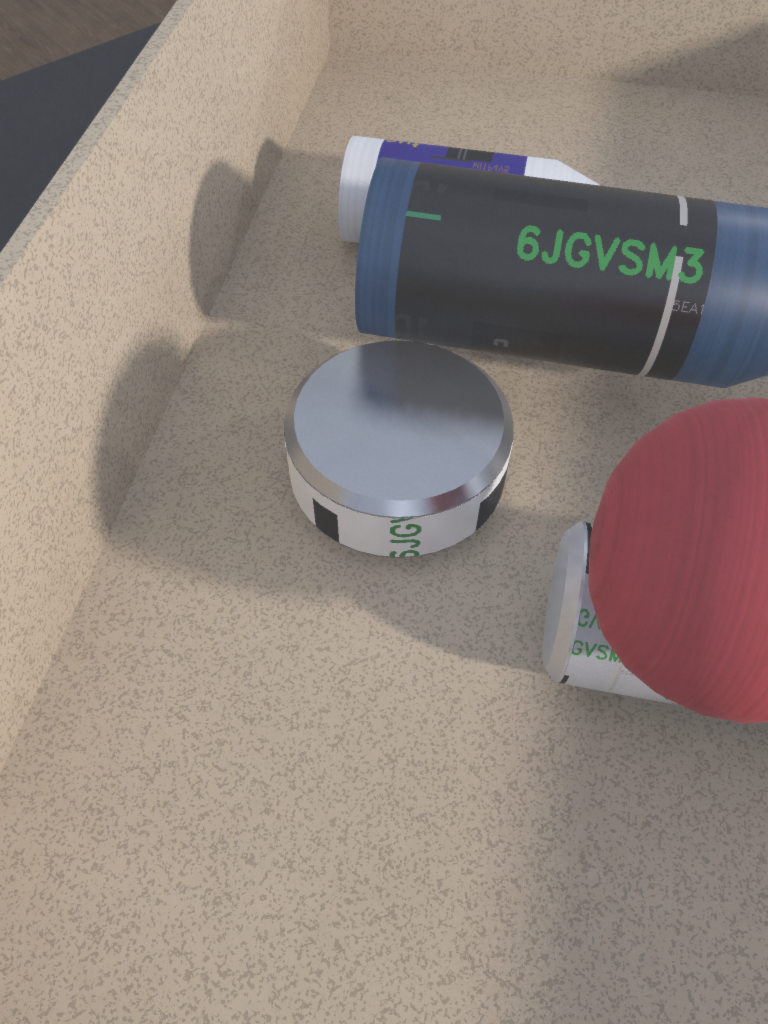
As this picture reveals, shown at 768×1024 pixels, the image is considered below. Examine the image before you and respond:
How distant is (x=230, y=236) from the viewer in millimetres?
403

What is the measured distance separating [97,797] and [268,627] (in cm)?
7.7

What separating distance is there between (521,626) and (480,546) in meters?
0.036

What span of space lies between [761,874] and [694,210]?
0.709 feet

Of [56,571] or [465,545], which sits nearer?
[56,571]

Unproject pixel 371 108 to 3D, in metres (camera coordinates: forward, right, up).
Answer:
(0.490, -0.007, 0.232)

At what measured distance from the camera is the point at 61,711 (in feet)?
0.931

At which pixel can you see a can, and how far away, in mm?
(398, 448), 303 mm

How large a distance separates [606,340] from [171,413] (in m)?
0.178

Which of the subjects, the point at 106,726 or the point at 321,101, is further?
the point at 321,101

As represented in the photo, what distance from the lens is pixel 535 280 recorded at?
29.4cm

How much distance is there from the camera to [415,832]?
26.2 centimetres

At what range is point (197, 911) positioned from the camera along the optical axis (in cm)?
24.9

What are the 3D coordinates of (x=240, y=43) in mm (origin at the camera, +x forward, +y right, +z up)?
(374, -63, 206)

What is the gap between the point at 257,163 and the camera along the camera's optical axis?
0.424 m

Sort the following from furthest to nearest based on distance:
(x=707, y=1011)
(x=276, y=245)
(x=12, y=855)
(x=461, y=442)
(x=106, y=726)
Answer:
(x=276, y=245) > (x=461, y=442) > (x=106, y=726) > (x=12, y=855) > (x=707, y=1011)

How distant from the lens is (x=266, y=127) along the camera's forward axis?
429mm

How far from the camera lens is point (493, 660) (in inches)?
11.61
